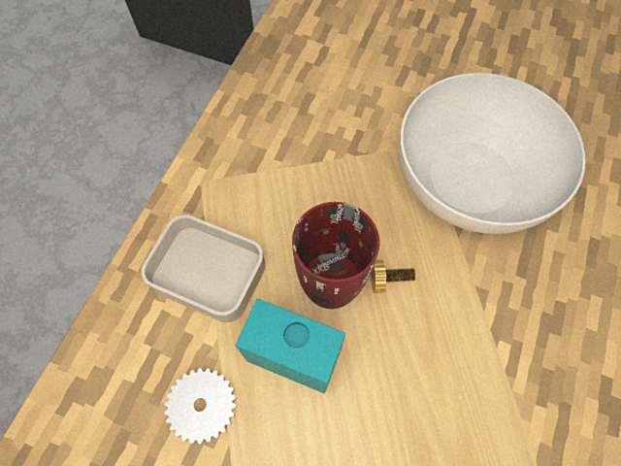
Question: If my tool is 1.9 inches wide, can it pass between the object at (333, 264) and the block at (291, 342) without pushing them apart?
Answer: nope

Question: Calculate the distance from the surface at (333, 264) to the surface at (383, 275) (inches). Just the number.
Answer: 1.9

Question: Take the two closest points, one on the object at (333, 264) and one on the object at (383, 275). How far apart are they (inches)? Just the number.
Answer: 0.3

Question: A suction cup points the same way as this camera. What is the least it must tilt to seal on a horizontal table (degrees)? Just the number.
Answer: 24

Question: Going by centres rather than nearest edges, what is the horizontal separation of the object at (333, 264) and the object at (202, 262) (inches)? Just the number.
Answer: 4.4

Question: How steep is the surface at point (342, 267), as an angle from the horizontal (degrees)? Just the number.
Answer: 0

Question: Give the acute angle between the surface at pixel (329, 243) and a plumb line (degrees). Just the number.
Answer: 6

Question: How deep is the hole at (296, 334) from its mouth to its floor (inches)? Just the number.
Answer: 0.3

